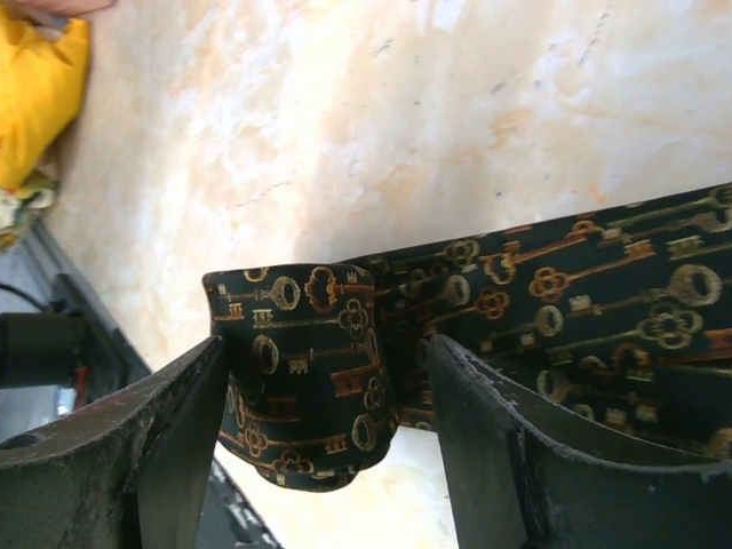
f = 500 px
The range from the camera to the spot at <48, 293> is 52 cm.
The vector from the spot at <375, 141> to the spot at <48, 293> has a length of 48 cm.
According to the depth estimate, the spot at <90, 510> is 6 cm from the camera.
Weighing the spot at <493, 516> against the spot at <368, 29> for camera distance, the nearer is the spot at <493, 516>.
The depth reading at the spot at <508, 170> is 17 cm.
